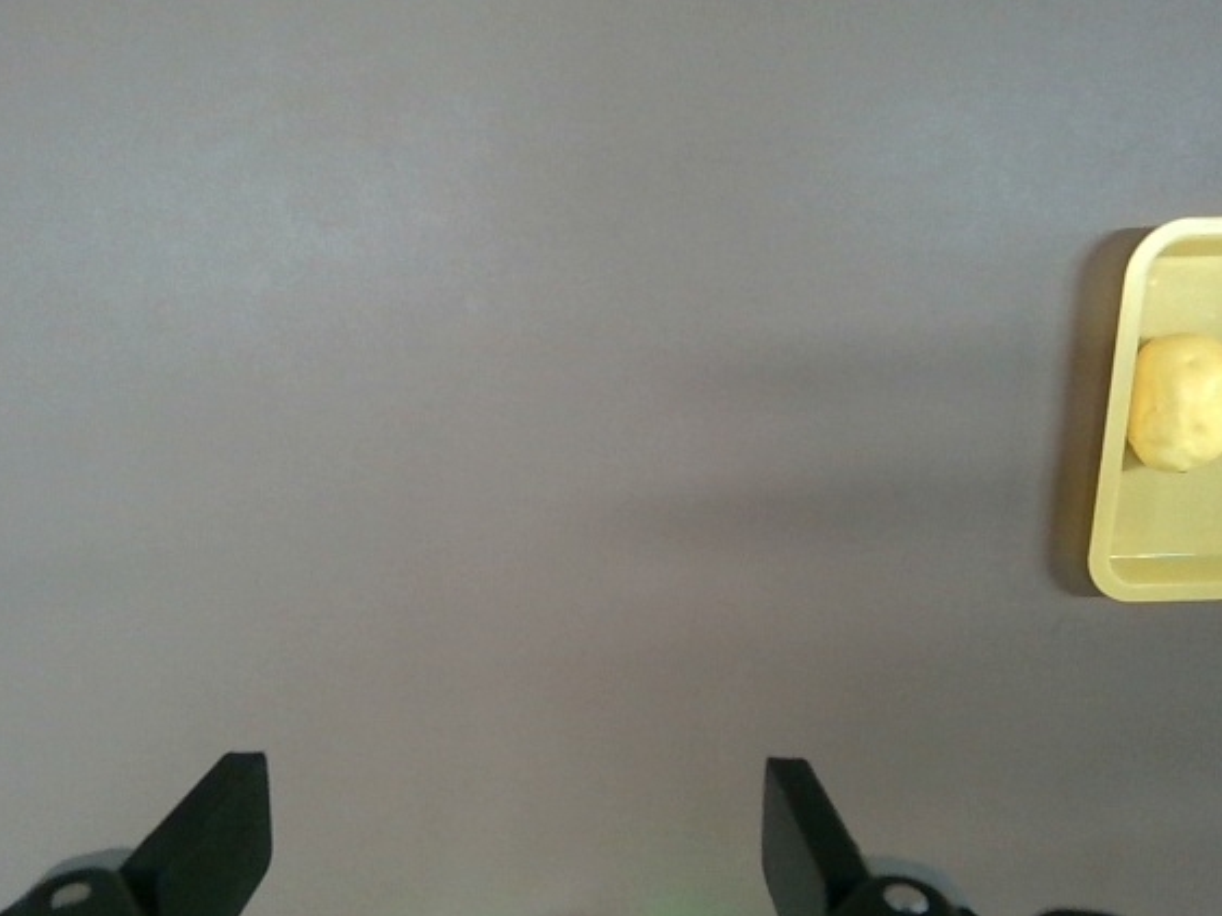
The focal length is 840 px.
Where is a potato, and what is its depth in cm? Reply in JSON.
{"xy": [1184, 400], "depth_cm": 54.9}
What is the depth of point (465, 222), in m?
0.555
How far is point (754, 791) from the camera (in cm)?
65.2
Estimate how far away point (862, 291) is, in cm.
56.4
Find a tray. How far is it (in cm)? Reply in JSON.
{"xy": [1110, 517], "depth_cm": 58.6}
